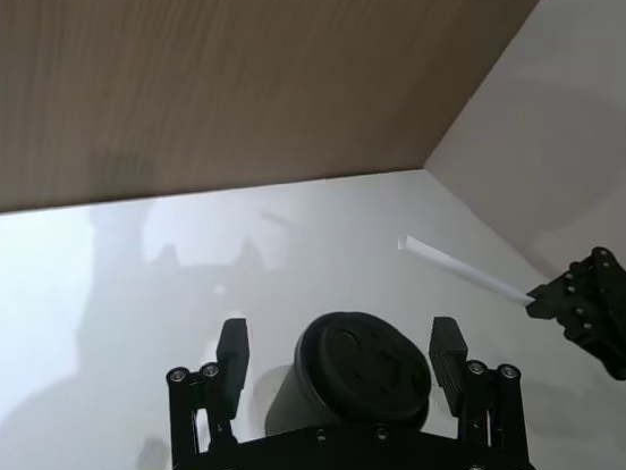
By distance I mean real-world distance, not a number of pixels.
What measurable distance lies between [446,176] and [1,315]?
72.4cm

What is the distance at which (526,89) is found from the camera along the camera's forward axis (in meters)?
0.70

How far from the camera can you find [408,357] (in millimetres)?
274

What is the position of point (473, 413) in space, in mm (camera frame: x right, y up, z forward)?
(52, -57, 141)

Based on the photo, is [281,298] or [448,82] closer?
[281,298]

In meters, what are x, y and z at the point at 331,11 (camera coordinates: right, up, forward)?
(0.017, 0.205, 0.411)

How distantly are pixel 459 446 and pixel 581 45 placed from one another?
2.286ft

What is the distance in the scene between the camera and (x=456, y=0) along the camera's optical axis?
522 millimetres

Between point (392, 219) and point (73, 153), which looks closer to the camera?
point (73, 153)

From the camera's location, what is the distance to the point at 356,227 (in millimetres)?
574

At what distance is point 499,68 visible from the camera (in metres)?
0.72

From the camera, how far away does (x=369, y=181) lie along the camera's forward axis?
2.284 feet

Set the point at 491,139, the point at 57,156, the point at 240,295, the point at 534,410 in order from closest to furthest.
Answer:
the point at 57,156
the point at 240,295
the point at 534,410
the point at 491,139

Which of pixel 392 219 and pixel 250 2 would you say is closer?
pixel 250 2

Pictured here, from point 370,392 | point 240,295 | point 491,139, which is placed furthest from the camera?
point 491,139

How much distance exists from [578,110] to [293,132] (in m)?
0.45

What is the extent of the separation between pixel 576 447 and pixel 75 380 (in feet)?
1.55

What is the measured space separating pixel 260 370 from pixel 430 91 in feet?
1.57

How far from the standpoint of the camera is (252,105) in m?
0.43

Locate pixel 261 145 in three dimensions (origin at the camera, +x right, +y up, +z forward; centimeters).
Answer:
(-5.5, 9.6, 48.4)

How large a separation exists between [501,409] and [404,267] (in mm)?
415

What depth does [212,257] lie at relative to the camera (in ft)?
1.40

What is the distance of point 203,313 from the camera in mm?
370
